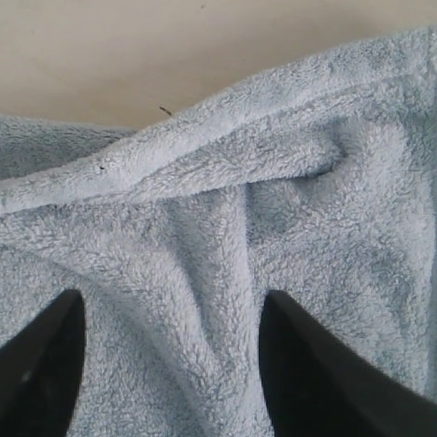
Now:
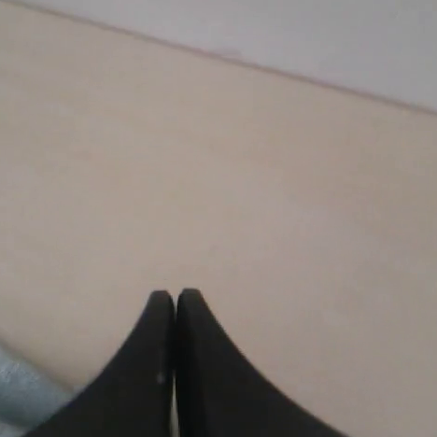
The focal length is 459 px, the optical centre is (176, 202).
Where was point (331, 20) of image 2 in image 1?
out of view
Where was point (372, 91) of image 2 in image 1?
out of view
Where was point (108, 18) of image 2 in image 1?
out of view
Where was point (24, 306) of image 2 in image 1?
out of view
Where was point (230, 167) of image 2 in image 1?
out of view
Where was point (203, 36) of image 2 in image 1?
out of view
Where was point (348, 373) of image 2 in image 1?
out of view
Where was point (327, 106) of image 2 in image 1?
out of view
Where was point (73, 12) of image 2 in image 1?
out of view
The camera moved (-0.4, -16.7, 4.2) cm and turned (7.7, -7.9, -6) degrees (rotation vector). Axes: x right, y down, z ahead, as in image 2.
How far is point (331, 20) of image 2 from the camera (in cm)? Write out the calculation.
In image 1: out of view, so can't triangulate
Estimated depth ≈ 21.8 cm
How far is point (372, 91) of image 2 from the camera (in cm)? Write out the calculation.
In image 1: out of view, so can't triangulate
Estimated depth ≈ 24.8 cm
